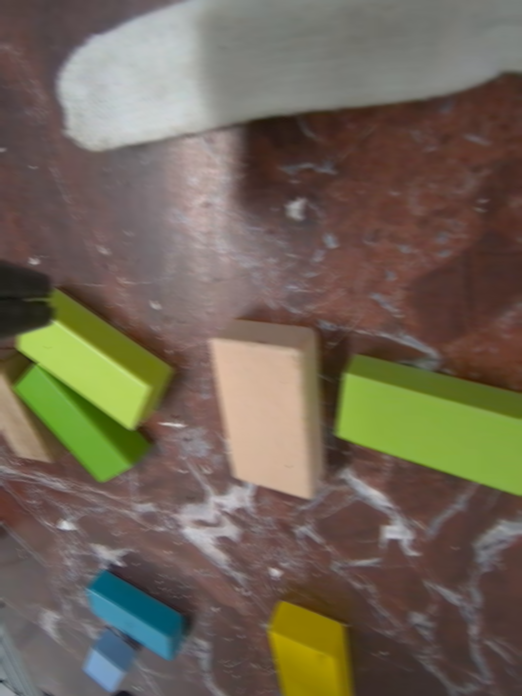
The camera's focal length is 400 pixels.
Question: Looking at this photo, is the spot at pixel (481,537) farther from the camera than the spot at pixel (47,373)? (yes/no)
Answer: No

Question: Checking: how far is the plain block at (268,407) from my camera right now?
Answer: Around 13.1 centimetres

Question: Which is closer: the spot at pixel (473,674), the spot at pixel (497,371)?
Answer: The spot at pixel (497,371)

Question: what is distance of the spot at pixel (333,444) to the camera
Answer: Around 14.8 centimetres

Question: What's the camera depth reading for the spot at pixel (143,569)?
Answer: Around 26.2 centimetres

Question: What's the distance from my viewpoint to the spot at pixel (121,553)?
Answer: Around 26.6 centimetres

